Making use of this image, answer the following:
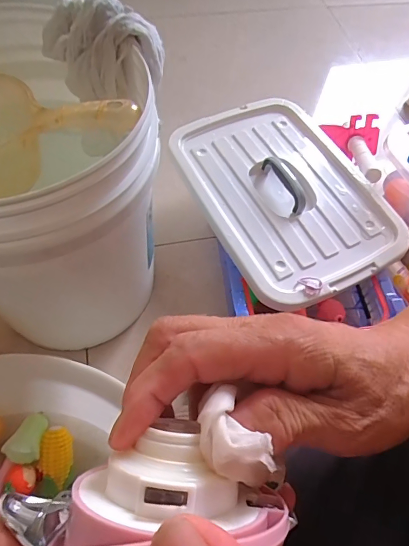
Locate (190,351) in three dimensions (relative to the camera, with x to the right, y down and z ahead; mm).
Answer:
(-5, 30, 150)

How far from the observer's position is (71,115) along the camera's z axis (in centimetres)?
37.1

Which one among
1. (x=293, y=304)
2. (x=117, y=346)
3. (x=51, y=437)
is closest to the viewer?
(x=51, y=437)

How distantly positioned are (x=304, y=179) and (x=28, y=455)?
0.59 meters

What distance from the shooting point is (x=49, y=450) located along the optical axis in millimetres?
487

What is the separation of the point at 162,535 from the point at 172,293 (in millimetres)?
599

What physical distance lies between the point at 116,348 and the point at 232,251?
24.6 cm

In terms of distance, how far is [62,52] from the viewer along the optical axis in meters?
0.42

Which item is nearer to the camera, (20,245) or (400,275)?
(20,245)

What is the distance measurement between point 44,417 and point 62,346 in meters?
0.13

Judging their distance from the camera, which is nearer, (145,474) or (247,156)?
(145,474)

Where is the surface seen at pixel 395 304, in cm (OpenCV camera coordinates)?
(28.9, 4.8, 59.1)

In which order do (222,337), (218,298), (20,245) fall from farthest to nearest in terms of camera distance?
1. (218,298)
2. (20,245)
3. (222,337)

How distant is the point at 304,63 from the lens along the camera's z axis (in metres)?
1.10

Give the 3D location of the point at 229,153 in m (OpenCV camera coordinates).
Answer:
(0.045, -0.213, 0.700)

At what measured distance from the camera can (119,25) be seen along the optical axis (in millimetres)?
398

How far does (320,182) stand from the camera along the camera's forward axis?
2.226 ft

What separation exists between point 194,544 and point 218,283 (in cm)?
61.7

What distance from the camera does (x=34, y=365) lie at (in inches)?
18.36

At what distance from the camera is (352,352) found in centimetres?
15.9

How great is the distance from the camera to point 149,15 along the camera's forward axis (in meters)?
1.16

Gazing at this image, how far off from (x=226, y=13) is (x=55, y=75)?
2.457ft

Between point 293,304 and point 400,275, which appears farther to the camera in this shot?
point 400,275
